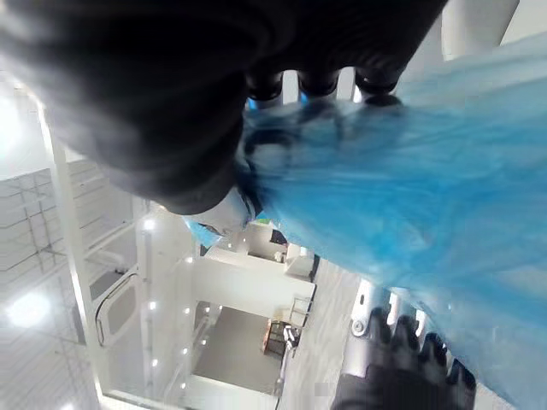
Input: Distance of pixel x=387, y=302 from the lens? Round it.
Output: 7 inches
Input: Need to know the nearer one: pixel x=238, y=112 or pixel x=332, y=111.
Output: Pixel x=238, y=112
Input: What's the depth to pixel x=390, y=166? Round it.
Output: 4 inches
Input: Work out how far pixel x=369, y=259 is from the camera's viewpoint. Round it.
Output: 4 inches
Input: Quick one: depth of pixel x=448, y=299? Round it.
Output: 4 inches
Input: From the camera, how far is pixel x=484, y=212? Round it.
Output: 4 inches
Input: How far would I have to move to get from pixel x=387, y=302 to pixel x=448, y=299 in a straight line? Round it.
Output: 3 inches
